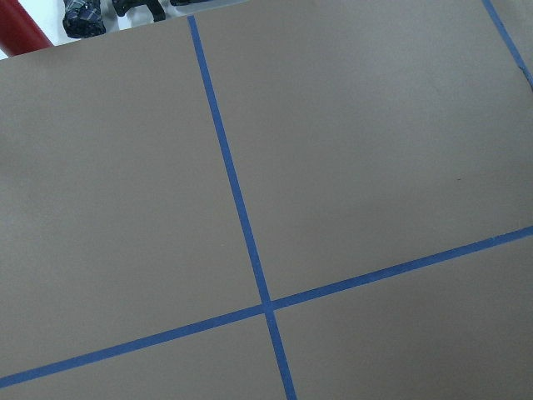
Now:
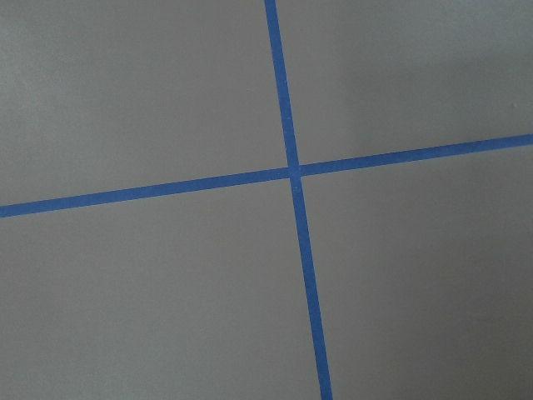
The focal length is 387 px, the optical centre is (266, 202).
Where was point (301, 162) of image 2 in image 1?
[272, 298]
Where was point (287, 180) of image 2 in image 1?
[262, 315]
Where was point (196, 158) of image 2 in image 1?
[186, 307]
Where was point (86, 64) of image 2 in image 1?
[93, 242]
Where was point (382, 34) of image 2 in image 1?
[320, 188]
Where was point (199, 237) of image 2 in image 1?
[194, 375]
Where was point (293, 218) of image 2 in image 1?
[272, 348]
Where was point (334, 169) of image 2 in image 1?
[299, 300]
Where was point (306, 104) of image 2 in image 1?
[270, 250]
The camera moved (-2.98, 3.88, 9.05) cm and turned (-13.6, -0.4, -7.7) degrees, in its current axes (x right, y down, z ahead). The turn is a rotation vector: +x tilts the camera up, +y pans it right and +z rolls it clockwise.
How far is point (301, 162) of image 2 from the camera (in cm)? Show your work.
Same point in image 1: (272, 298)
Lens distortion: small
Corrected for the turn = (272, 298) rotated by (13.6, 0.4, 7.7) degrees = (268, 205)
Parallax in y = 205 − 162 = 43 px
Pixels from centre = 205 − 202 = 3 px
Depth = (focal length × move down − pixels from centre × move ahead) / parallax = (387 × 3.88 − 3 × 9.05) / 43 = (1501.56 − 27.15) / 43 = 1474.41 / 43 = 34.3 cm
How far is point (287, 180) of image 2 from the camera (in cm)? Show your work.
Same point in image 1: (262, 315)
Lens distortion: small
Corrected for the turn = (262, 315) rotated by (13.6, 0.4, 7.7) degrees = (256, 219)
Parallax in y = 219 − 180 = 39 px
Pixels from centre = 219 − 202 = 17 px
Depth = (focal length × move down − pixels from centre × move ahead) / parallax = (387 × 3.88 − 17 × 9.05) / 39 = (1501.56 − 153.85) / 39 = 1347.71 / 39 = 34.6 cm
